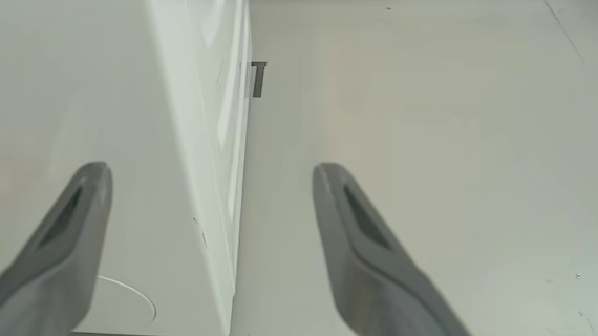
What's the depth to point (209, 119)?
30.8 cm
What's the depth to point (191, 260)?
31.8 cm
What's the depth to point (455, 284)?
49.3 cm
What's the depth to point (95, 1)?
18.1 cm
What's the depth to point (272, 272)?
48.4 cm
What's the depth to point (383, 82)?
67.4 cm
